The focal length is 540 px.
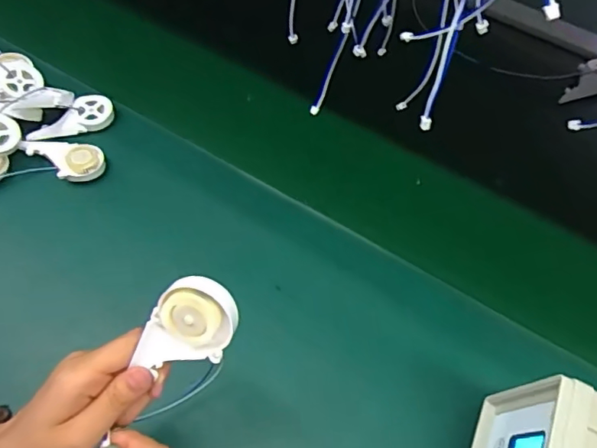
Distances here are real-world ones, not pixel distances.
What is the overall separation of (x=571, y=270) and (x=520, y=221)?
0.074m

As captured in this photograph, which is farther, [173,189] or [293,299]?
[173,189]

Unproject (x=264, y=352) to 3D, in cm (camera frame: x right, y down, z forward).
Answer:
(-3.2, 12.0, 50.5)

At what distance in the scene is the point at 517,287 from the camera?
1.978ft

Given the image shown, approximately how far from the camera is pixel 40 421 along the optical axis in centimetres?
30.6

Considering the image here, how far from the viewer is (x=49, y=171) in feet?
1.870

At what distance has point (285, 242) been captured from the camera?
542mm

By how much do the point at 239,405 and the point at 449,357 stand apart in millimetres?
193

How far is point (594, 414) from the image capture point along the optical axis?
328 mm

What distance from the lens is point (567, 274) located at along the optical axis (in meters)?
0.586

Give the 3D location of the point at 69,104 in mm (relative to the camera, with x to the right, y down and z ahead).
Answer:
(-257, -134, 607)

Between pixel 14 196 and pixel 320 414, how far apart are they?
0.374 meters

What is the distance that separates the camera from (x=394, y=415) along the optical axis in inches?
18.73

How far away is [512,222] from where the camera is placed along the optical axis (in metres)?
0.607

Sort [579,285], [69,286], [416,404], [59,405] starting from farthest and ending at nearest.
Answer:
[579,285], [69,286], [416,404], [59,405]

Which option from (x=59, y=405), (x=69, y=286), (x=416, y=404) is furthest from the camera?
(x=69, y=286)

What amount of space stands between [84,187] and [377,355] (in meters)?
0.348

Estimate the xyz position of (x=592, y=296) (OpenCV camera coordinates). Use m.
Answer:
(0.314, 0.077, 0.580)

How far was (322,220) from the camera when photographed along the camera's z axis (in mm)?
550

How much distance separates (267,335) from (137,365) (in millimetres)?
202

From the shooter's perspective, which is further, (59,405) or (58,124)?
(58,124)

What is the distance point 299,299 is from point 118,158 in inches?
10.05
